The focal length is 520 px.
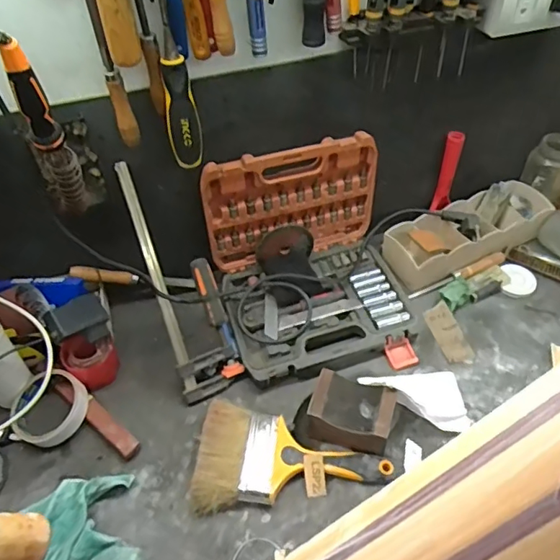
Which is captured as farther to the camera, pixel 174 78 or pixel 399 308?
pixel 399 308

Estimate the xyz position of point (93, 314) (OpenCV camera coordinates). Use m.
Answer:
(-0.238, 0.042, 0.675)

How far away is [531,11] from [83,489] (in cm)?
76.5

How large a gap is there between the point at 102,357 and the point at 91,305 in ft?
0.218

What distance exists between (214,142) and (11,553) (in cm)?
46.8

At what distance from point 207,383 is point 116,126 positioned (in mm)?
340

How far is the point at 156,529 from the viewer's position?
0.598 meters

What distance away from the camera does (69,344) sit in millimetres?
673

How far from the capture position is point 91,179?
2.024 ft

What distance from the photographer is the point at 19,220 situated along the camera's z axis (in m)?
0.642

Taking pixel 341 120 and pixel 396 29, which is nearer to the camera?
pixel 396 29

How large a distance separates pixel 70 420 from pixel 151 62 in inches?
16.94

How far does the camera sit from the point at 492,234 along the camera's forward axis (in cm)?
78.3

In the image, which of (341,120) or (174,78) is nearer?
(174,78)

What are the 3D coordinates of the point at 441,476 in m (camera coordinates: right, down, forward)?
(0.054, 0.065, 0.181)

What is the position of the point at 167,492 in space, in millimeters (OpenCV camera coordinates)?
(-127, 238, 618)

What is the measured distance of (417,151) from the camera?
0.775 m

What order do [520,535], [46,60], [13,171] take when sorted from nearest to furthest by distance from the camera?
[520,535]
[46,60]
[13,171]

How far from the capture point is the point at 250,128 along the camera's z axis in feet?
2.165

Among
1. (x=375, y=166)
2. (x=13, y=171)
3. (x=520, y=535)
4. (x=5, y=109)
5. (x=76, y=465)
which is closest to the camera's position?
(x=520, y=535)

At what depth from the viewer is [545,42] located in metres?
0.672

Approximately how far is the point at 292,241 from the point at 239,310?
12.8 centimetres

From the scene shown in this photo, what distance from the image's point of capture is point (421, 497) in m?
0.183
